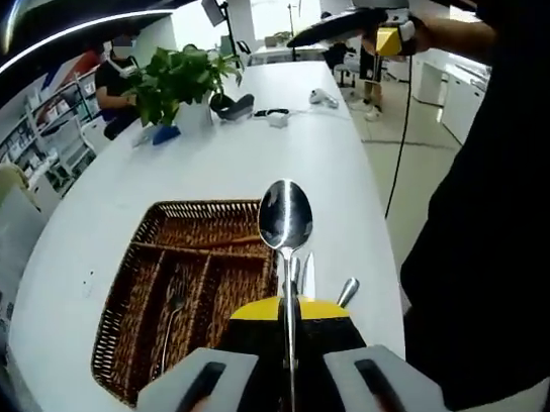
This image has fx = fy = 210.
Measure how much further back the basket at (x=199, y=292) is relative to the spoon at (x=285, y=216). I need it in cm. Around 8.4 centimetres.
How much distance separates the camera from the spot at pixel (x=230, y=303), in cm? Around 27.2 centimetres.
The basket at (x=199, y=292) and the spoon at (x=285, y=216): distance, in cm? Around 16.9 centimetres.
Less than 60 centimetres between the lens and the spot at pixel (x=322, y=209)? (yes/no) Yes.
Distance, the spot at pixel (x=230, y=303) to the spot at pixel (x=322, y=209), in cm? Around 22.1 centimetres.
The spot at pixel (x=387, y=82) to the spot at pixel (x=143, y=365), how far, in cm? Around 457.4 centimetres.
I'm trying to figure out if the spot at pixel (x=331, y=165) or the spot at pixel (x=149, y=263) is closer to the camera. Which? The spot at pixel (x=149, y=263).
